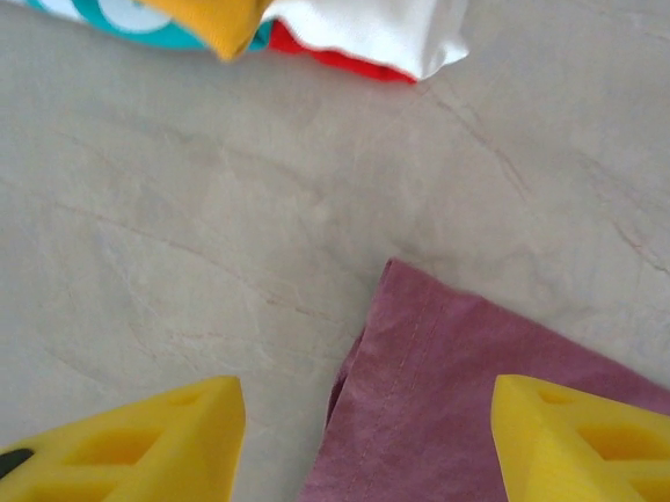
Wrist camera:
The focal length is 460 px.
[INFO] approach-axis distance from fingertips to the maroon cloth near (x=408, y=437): 3.8 cm
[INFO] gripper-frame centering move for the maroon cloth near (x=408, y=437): 1.4 cm to the right and 5.8 cm down
